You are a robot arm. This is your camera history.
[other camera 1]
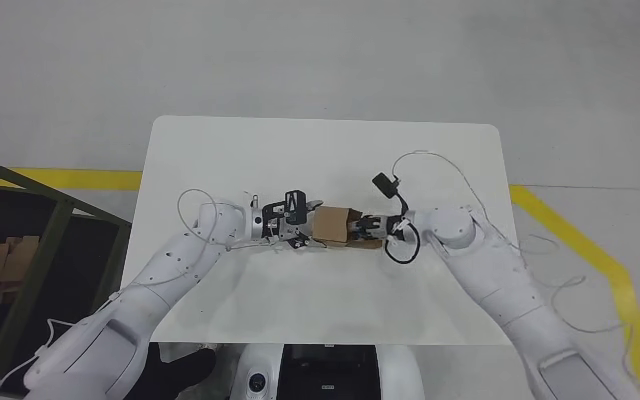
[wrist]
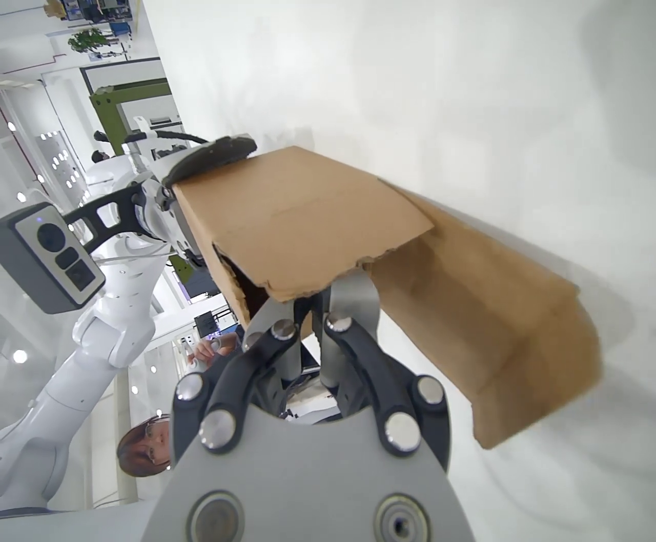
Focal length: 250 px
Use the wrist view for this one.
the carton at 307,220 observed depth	3.9 inches
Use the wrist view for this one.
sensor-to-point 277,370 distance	3.1 inches
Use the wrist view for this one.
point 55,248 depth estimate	5.8 inches
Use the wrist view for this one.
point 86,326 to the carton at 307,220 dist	19.8 inches
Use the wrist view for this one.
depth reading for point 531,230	2.7 inches
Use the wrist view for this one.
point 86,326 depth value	15.5 inches
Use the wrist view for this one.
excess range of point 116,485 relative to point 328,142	124.5 inches
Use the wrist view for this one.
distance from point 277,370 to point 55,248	6.9 inches
